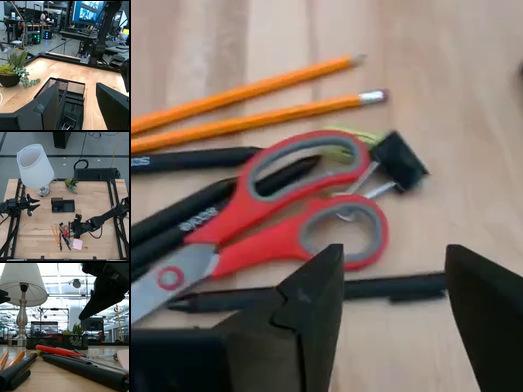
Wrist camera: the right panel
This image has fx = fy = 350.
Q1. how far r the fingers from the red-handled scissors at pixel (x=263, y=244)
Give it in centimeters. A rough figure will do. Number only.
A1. 8

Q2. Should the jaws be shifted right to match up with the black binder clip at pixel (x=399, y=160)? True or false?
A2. True

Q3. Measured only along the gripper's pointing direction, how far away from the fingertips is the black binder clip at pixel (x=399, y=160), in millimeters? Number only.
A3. 96

